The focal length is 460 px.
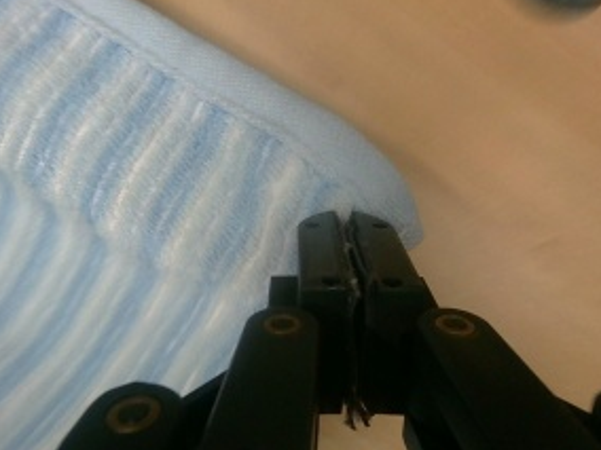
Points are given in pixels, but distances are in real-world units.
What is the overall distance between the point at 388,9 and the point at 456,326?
0.517ft

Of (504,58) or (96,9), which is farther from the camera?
(504,58)

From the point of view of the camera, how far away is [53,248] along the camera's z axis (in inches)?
6.44

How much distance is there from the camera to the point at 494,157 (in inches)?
7.28

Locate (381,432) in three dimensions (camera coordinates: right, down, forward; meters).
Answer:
(0.031, 0.078, 0.171)

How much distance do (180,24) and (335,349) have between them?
0.515 ft

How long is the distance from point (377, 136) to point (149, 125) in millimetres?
87

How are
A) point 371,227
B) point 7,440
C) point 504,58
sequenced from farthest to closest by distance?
point 504,58, point 7,440, point 371,227

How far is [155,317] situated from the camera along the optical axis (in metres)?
0.16

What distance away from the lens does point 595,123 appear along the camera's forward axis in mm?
188

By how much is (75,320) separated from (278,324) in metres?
0.12

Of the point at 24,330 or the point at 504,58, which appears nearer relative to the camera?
the point at 24,330

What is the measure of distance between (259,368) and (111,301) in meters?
0.12

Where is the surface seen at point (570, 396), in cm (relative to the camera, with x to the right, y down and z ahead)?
(10.4, 6.6, 17.6)

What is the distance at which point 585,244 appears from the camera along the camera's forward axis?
18.3 centimetres

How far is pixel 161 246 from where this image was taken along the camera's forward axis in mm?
160

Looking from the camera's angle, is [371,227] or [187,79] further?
[187,79]

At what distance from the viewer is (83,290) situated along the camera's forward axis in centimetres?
16.2

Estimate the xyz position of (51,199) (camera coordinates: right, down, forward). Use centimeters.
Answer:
(-8.9, -0.9, 16.3)

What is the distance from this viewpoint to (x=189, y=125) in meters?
0.16

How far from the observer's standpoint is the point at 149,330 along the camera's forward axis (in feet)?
0.53

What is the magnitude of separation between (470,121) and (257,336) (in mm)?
151

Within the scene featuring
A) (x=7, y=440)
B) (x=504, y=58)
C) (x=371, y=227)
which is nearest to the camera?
(x=371, y=227)
